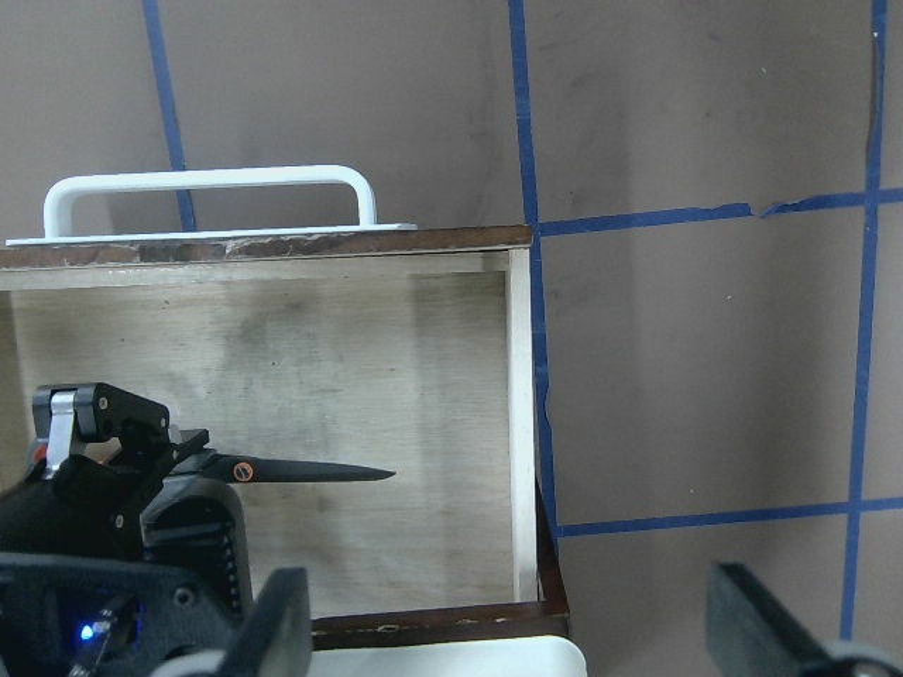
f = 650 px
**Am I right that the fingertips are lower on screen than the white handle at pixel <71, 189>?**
yes

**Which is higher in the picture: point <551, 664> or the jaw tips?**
the jaw tips

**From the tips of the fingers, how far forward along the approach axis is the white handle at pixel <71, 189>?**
about 0.18 m

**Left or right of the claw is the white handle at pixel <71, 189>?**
left

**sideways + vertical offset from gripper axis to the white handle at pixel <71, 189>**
0.21 m to the left; 0.12 m up

